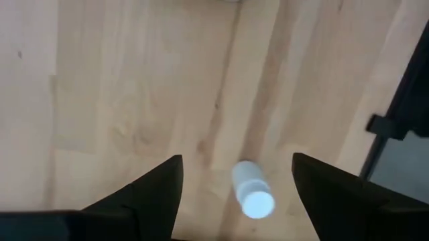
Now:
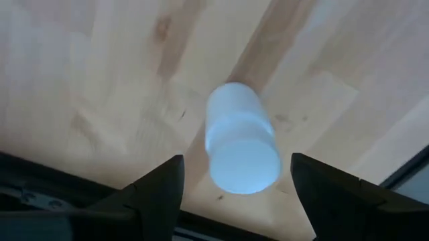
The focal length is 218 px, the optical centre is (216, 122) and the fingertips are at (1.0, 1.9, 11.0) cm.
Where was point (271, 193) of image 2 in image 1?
[284, 218]
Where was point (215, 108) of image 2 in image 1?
[237, 178]
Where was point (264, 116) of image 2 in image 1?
[262, 176]
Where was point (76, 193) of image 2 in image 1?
out of view
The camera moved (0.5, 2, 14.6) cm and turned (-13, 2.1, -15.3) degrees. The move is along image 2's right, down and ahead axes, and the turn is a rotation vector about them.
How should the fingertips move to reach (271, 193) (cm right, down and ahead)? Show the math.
Same point in image 1: (284, 218)
Lens distortion: small
Corrected for the turn = (284, 218) rotated by (13, -2.1, 15.3) degrees = (252, 175)
Parallax in x = 252 - 271 = -19 px
Pixels from centre = 252 - 216 = 36 px
Depth = (focal length * move right - pixels from centre * move ahead) / parallax = (218 * 0.5 - 36 * 14.6) / (-19) = (109 - 525.6) / (-19) = -416.6 / (-19) = 21.9 cm
Right of the camera = (x - centre x) * depth / focal length = (271 - 216) * 21.9 / 218 = 5.5 cm
Down from the camera = (y - centre y) * depth / focal length = (193 - 122) * 21.9 / 218 = 7.1 cm
From the fingertips = (right, down, depth) - fingertips = (5.5, 7.1, 21.9) - (1.0, 1.9, 11.0) = (4.5, 5.2, 10.9) cm
Would closing now pinch that exact spot? no
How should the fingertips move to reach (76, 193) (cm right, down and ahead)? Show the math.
Same point in image 1: out of view, so can't triangulate
Estimated depth: about 18.8 cm
Right of the camera = (x - centre x) * depth / focal length = (76 - 216) * 18.8 / 218 = -12.1 cm
Down from the camera = (y - centre y) * depth / focal length = (193 - 122) * 18.8 / 218 = 6.1 cm
From the fingertips = (right, down, depth) - fingertips = (-12.1, 6.1, 18.8) - (1.0, 1.9, 11.0) = (-13.1, 4.2, 7.8) cm
Would closing now pinch that exact spot? no
